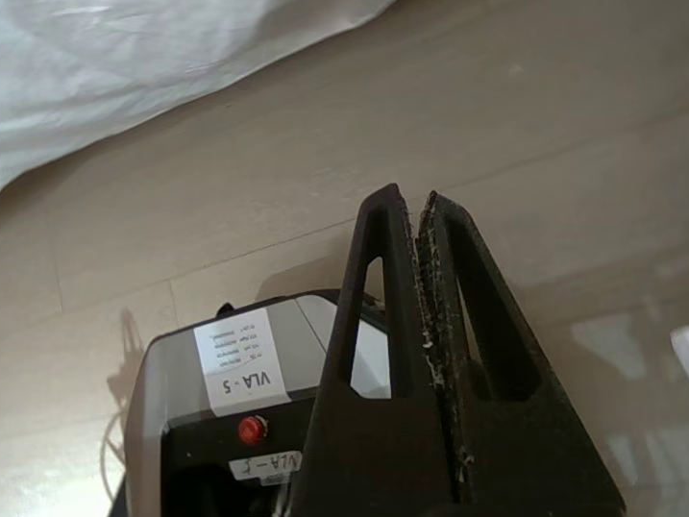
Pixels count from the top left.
How much further away from here is the point at (241, 97) than the point at (426, 61)?
[1] 14.0 centimeters
[2] 2.3 centimeters
[3] 7.6 centimeters
[4] 4.1 centimeters
Answer: 1
How much further away from here is the point at (417, 161) than the point at (218, 2)?
[1] 40.7 centimeters
[2] 71.8 centimeters
Answer: 1
How much further away from here is the point at (192, 283) than the point at (616, 200)?
[1] 30.8 centimeters
[2] 57.7 centimeters
[3] 108.1 centimeters
Answer: 1
Quick one: depth of the point at (55, 275)?
[1] 325.1 centimeters
[2] 194.1 centimeters
[3] 115.9 centimeters
[4] 69.2 centimeters
Answer: 3
